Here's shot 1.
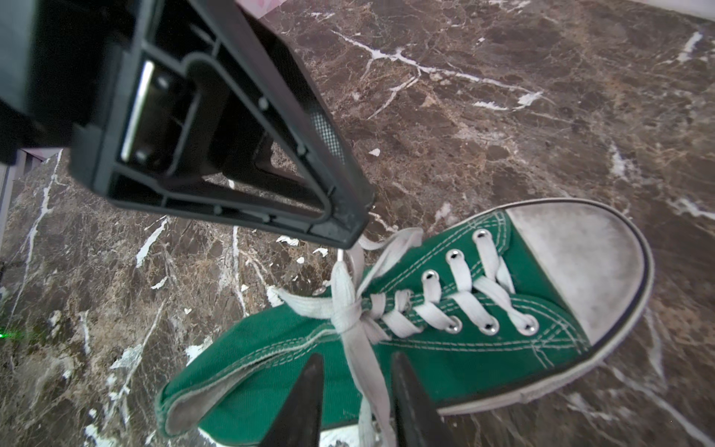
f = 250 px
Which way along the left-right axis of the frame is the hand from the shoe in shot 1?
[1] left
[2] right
[1]
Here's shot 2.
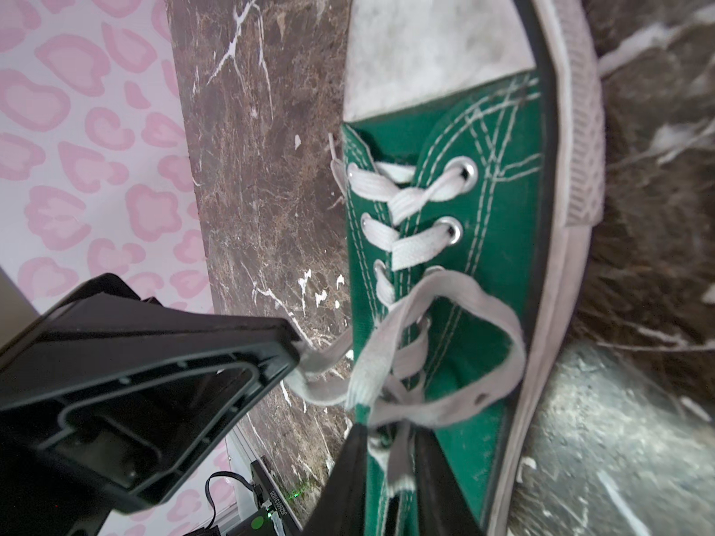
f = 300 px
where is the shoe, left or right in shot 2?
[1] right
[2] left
[1]
